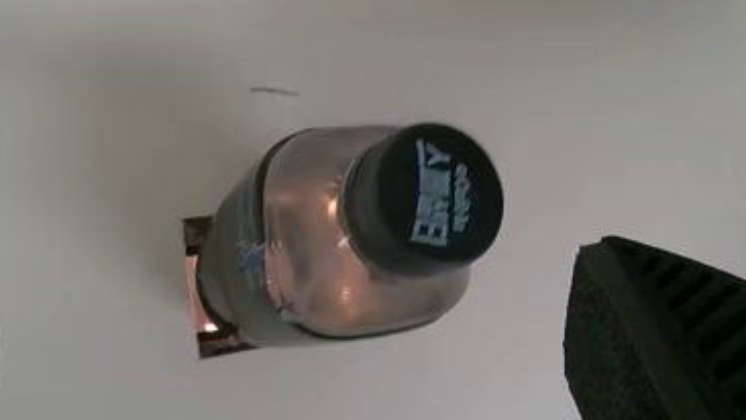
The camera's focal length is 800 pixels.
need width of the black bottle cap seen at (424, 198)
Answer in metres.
0.041
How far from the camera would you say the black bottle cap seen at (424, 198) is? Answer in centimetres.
20.0
